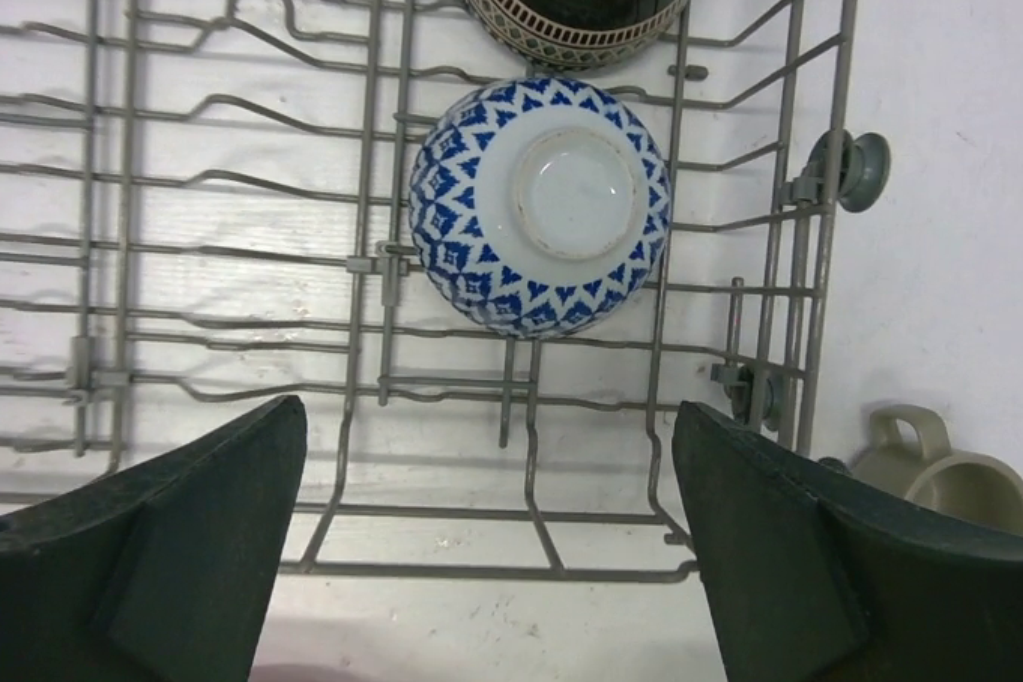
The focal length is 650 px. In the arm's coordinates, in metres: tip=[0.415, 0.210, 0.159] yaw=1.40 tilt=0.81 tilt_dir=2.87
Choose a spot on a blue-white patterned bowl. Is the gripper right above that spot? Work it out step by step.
Blue-white patterned bowl: pixel (540, 184)
Where the gripper would land: (461, 347)
Error right in the image ≈ 0.027 m
Error up in the image ≈ 0.065 m
Image right, in the arm's axes = (cos(yaw), sin(yaw)) = (cos(1.40), sin(1.40)) = (0.170, 0.985)
Image up, in the arm's axes = (-sin(yaw), cos(yaw)) = (-0.985, 0.170)
Move = error right · image right + error up · image up = 0.027 · (0.170, 0.985) + 0.065 · (-0.985, 0.170) = (-0.059, 0.038) m
Target = tip + move = (0.415, 0.210) + (-0.059, 0.038) = (0.356, 0.248) m
Length of the move = √((-0.059)² + 0.038²) = 0.070 m
Lined up (within 0.02 m)? 0.070 ≥ 0.02, so no
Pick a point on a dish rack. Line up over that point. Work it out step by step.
Dish rack: pixel (114, 292)
Where the gripper would land: (461, 347)
Error right in the image ≈ -0.152 m
Error up in the image ≈ 0.027 m
Image right, in the arm's axes = (cos(yaw), sin(yaw)) = (cos(1.40), sin(1.40)) = (0.170, 0.985)
Image up, in the arm's axes = (-sin(yaw), cos(yaw)) = (-0.985, 0.170)
Move = error right · image right + error up · image up = -0.152 · (0.170, 0.985) + 0.027 · (-0.985, 0.170) = (-0.052, -0.145) m
Target = tip + move = (0.415, 0.210) + (-0.052, -0.145) = (0.363, 0.065) m
Length of the move = √((-0.052)² + (-0.145)²) = 0.154 m
Lined up before the move (within 0.02 m)? 0.154 ≥ 0.02, so no
